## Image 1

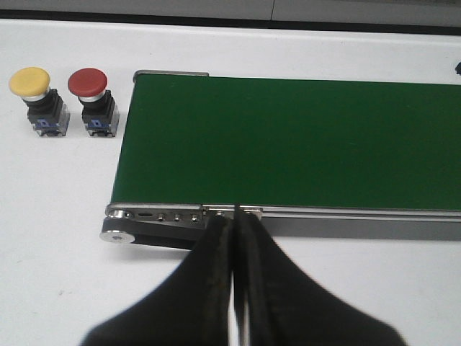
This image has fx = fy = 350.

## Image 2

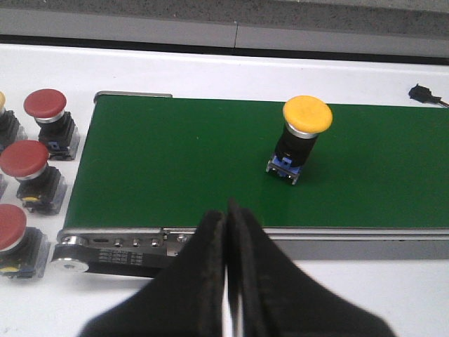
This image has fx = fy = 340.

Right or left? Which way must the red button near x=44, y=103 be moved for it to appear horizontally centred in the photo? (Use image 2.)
Right
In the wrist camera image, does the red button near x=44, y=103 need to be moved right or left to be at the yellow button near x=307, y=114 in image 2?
Right
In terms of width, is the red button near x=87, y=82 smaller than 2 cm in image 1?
No
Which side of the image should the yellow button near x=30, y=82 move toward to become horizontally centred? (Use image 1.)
Right
